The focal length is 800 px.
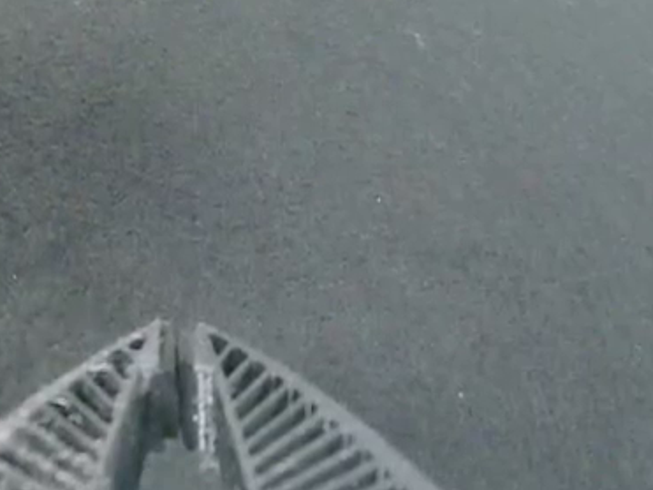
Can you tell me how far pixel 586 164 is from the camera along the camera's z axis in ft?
0.88

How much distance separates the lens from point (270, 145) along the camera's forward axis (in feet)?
0.78

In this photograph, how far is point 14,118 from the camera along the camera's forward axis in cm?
22.0

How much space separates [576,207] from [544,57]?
0.213ft

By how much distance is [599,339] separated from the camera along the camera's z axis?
0.23 metres

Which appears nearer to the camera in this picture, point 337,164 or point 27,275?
point 27,275

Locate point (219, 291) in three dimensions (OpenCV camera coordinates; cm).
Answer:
(-2.8, 1.2, 20.8)

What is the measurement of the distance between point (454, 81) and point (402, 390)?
11.5cm

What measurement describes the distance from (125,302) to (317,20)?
12.7cm

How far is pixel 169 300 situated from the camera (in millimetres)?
203

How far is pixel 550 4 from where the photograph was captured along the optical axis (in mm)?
309

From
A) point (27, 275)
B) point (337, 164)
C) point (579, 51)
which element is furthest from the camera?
point (579, 51)

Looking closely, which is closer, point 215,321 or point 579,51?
point 215,321

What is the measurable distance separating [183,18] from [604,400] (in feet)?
0.56

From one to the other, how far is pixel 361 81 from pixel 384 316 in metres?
0.09

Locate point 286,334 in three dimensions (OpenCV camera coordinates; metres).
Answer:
(-0.010, 0.023, 0.207)

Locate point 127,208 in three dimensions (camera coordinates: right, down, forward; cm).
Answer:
(-5.4, -1.0, 21.4)

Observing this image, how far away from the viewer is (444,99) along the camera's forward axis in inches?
10.54

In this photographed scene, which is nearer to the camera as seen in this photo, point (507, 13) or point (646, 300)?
point (646, 300)

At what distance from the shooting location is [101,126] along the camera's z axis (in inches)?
8.90

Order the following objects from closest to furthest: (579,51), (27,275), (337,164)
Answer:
(27,275) < (337,164) < (579,51)

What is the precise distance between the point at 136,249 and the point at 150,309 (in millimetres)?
18

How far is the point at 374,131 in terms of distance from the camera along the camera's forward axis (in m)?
0.25
